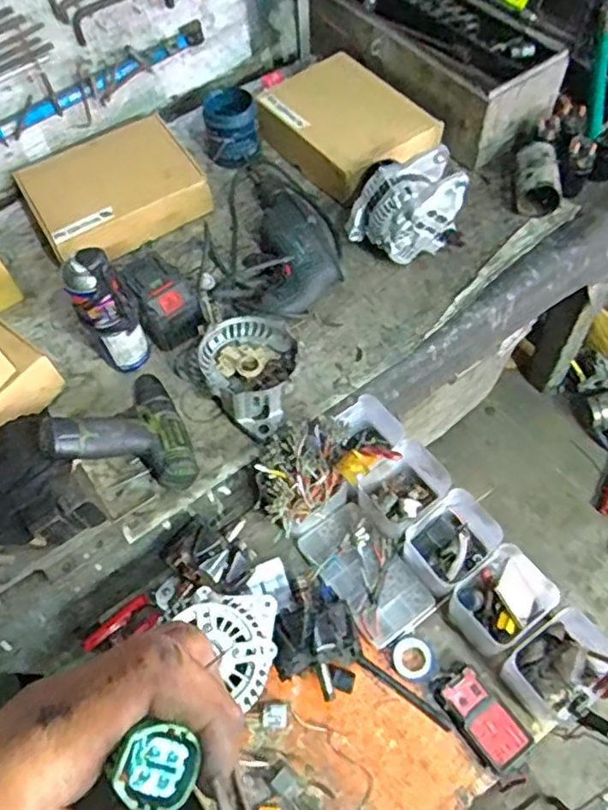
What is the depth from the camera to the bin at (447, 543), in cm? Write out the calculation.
Edge pixels: (414, 573), (484, 508)
Actual size across the line of sight ≈ 12.2 cm
Size in the image = sqrt((484 - 414)^2 + (573 - 508)^2) = 96 px
Focal length ≈ 630 px
Depth = focal length * actual size / size in the image = 630 * 12.2 / 96 = 80.1 cm
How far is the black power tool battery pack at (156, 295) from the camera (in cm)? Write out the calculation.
Edge pixels: (143, 255), (184, 343)
Actual size across the line of sight ≈ 14.2 cm
Size in the image = sqrt((184 - 143)^2 + (343 - 255)^2) = 97 px
Depth = focal length * actual size / size in the image = 630 * 14.2 / 97 = 92.2 cm
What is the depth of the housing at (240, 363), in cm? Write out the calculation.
Edge pixels: (256, 316), (257, 442)
Actual size across the line of sight ≈ 17.5 cm
Size in the image = sqrt((257 - 256)^2 + (442 - 316)^2) = 126 px
Depth = focal length * actual size / size in the image = 630 * 17.5 / 126 = 87.5 cm
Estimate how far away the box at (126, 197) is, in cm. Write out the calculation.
Edge pixels: (39, 226), (194, 160)
Actual size across the line of sight ≈ 28.4 cm
Size in the image = sqrt((194 - 39)^2 + (226 - 160)^2) = 168 px
Depth = focal length * actual size / size in the image = 630 * 28.4 / 168 = 106.5 cm
